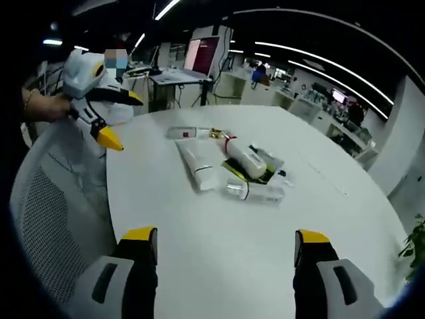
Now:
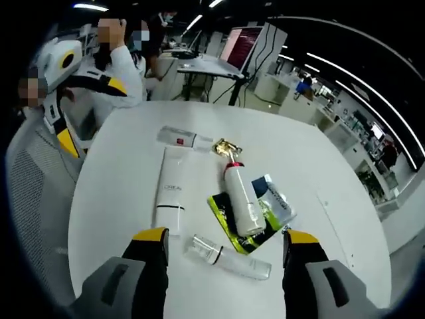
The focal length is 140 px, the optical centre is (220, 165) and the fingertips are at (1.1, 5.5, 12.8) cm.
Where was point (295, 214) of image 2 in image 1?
[283, 163]
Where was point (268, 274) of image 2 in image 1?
[283, 194]
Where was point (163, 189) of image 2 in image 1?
[194, 160]
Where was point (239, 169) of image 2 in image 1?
[236, 139]
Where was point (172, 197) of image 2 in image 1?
[204, 162]
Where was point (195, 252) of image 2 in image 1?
[231, 193]
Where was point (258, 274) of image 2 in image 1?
[277, 195]
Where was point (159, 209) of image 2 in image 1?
[198, 172]
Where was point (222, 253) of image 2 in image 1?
[249, 189]
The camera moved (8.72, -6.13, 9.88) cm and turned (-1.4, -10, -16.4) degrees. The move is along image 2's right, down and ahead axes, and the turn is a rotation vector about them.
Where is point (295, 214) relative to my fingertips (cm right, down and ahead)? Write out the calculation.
In image 1: (283, 163)
Lens distortion: too large to triangulate
Depth by eye ≈ 25.9 cm
Right of the camera ≈ 16.2 cm
Down from the camera ≈ 10.7 cm
From the fingertips = (right, down, depth) − fingertips = (16.2, 10.7, 25.9) − (1.1, 5.5, 12.8) = (15.1, 5.2, 13.1) cm
If I closed now, would that point be between the fingertips? no
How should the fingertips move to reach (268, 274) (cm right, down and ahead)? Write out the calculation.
In image 1: (283, 194)
Lens distortion: too large to triangulate
Depth by eye ≈ 14.5 cm
Right of the camera ≈ 6.7 cm
Down from the camera ≈ 15.2 cm
From the fingertips = (right, down, depth) − fingertips = (6.7, 15.2, 14.5) − (1.1, 5.5, 12.8) = (5.6, 9.7, 1.7) cm
If I closed now, would that point be between the fingertips? no
